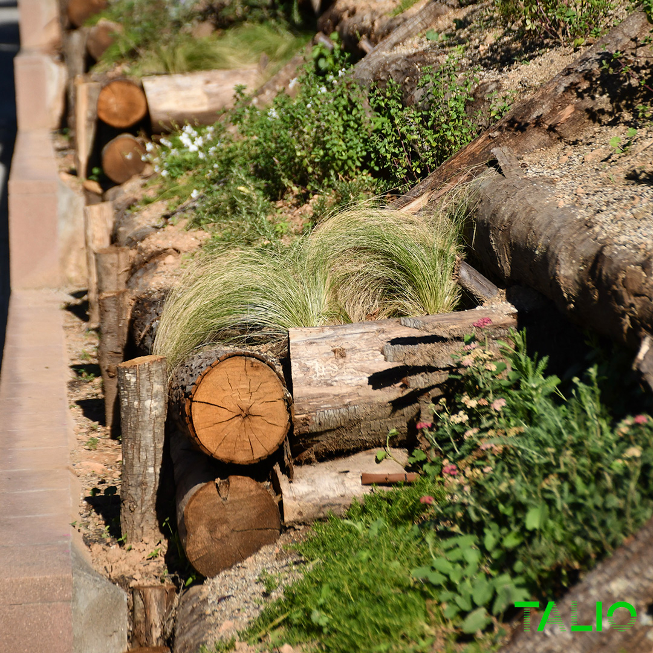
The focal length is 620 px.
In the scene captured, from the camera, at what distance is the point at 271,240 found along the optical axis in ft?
14.1

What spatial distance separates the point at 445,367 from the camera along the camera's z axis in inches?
117

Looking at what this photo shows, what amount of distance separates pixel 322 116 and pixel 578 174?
2498mm

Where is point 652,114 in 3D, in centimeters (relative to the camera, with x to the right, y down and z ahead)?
(195, -126, 369)

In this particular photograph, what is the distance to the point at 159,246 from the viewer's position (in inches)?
213

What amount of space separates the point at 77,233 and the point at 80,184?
0.91 metres

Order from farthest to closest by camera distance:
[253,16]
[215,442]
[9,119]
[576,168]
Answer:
1. [9,119]
2. [253,16]
3. [576,168]
4. [215,442]

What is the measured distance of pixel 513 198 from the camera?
338 centimetres

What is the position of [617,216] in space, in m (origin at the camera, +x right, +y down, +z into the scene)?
(1.31, -0.49, 2.79)

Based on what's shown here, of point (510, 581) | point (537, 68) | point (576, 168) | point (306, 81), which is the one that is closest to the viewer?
point (510, 581)

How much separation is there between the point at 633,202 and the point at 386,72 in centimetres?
328

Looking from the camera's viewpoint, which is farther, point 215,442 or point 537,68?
point 537,68

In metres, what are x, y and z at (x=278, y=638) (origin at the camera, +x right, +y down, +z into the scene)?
(-0.18, 1.16, 2.30)

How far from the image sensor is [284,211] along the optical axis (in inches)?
214

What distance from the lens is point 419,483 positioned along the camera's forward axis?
281 centimetres

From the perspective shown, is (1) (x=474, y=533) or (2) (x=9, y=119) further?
(2) (x=9, y=119)

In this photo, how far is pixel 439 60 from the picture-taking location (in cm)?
536

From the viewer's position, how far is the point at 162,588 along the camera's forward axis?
2.85 meters

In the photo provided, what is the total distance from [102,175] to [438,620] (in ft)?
24.0

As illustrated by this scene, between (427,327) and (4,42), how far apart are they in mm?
16192

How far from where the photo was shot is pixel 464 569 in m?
2.08

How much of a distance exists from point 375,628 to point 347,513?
79 centimetres

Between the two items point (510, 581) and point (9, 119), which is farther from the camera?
point (9, 119)
